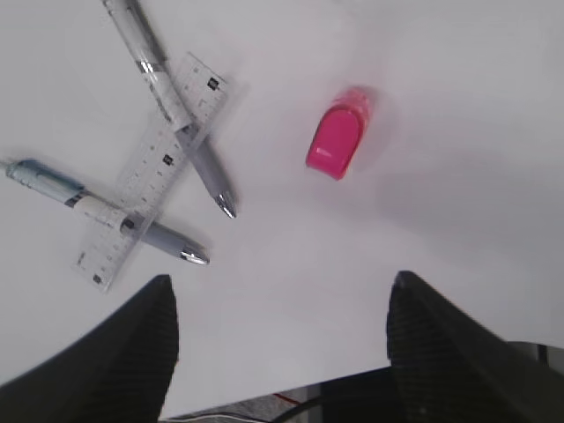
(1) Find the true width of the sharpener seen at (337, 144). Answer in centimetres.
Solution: roughly 2.0 centimetres
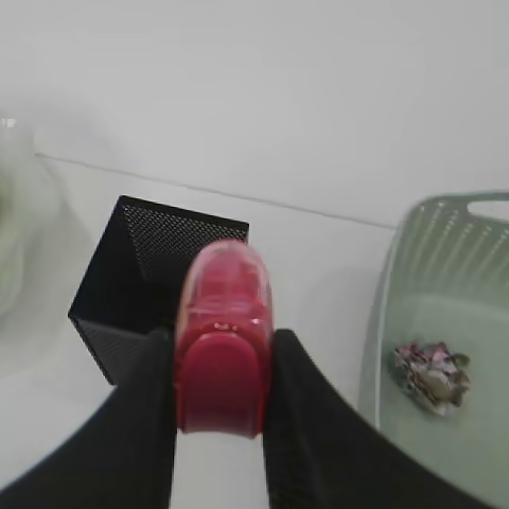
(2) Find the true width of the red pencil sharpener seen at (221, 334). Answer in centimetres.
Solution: roughly 1.9 centimetres
